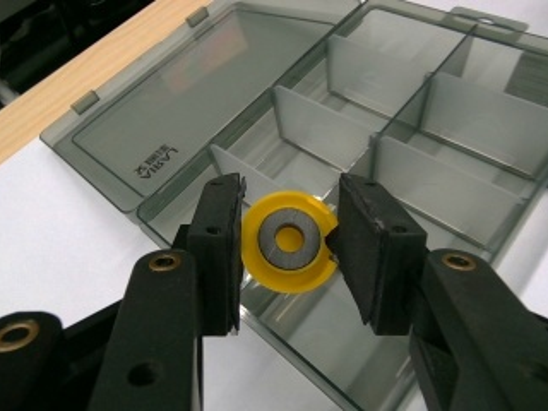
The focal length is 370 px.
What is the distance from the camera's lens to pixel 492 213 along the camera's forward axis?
0.509ft

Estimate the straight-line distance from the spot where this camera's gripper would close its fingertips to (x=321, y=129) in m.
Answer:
0.096

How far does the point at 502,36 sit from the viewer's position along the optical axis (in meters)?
0.197

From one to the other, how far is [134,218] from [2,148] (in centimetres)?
21.8

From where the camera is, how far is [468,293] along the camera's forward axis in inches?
2.45

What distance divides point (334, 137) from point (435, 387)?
14.5 cm

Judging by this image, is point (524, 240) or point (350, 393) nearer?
point (350, 393)

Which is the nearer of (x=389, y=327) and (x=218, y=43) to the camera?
(x=389, y=327)

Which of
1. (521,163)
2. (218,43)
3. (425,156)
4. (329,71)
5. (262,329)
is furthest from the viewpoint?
(218,43)

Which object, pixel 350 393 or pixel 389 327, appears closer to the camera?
pixel 389 327

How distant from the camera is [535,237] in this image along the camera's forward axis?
0.578 feet

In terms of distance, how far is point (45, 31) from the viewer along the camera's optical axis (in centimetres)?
160.0

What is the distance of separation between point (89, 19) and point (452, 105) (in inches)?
40.02

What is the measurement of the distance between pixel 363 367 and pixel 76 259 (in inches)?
6.46

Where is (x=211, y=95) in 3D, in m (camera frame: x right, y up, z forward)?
(-0.045, 0.078, 0.263)

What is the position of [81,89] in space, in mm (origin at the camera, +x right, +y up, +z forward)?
(-176, 106, 334)

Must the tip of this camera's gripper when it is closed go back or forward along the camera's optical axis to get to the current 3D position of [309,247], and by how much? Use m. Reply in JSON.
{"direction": "back", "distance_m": 0.018}

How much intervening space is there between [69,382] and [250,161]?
17.7cm

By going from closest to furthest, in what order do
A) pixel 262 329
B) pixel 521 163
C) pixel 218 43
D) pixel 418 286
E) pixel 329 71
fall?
pixel 418 286, pixel 262 329, pixel 521 163, pixel 329 71, pixel 218 43

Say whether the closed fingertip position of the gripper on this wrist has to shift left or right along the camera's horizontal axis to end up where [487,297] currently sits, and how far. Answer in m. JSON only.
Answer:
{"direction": "right", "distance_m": 0.028}

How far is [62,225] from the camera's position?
225 millimetres

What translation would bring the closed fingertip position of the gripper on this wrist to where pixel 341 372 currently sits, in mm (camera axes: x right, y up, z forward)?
(21, -68, 45)

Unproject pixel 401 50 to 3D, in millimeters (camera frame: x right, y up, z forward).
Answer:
(82, 100, 241)

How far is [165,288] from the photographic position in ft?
0.207

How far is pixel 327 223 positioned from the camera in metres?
0.097

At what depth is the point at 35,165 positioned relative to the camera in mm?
257

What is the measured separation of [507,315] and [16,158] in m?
0.308
